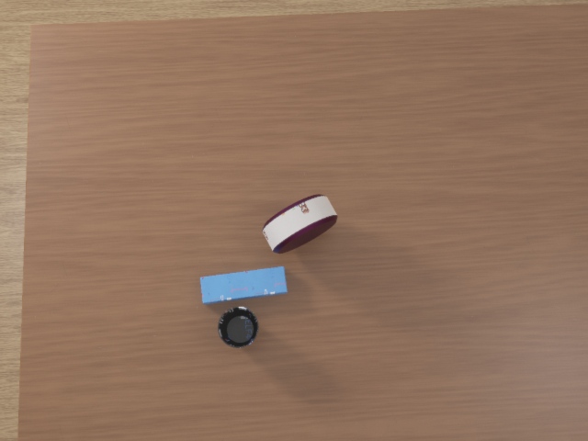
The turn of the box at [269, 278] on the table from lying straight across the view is 8°.
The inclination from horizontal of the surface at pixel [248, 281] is 0°.
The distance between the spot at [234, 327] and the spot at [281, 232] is 13 centimeters.
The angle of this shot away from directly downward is 13°.
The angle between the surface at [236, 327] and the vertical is 90°.
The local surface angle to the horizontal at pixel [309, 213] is 12°.
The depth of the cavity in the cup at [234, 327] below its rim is 4 centimeters.
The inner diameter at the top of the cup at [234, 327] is 4 centimeters.
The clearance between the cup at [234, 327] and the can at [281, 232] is 7 centimeters.
